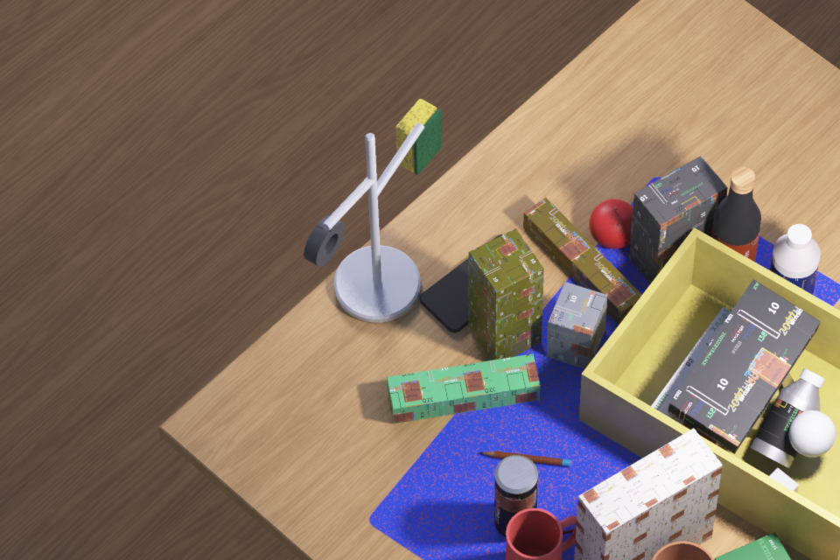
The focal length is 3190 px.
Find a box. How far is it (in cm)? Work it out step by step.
Location: (580, 258)
Edges: (567, 272), (594, 246)
Size in pixels = sqrt((594 - 567)**2 + (272 - 246)**2) = 37 px
Actual size ~ 4.8 cm
Depth = focal length * actual size / size in pixels = 3190 * 4.8 / 37 = 413.8 cm
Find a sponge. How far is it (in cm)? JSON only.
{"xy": [425, 138], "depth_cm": 404.7}
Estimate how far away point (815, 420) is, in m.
3.94
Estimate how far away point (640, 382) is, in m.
4.10
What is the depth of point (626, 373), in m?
4.11
